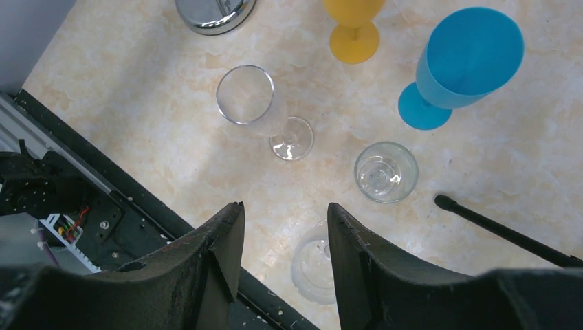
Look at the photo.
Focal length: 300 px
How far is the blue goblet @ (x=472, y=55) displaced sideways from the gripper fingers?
Right: 19.6 cm.
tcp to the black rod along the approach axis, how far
~2.6 cm.
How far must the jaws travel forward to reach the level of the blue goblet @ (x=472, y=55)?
~21.0 cm.
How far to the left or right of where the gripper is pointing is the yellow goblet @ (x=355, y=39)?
Right: 10.2 cm.
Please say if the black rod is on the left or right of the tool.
Right.
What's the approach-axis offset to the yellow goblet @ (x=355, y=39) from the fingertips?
~35.9 cm.
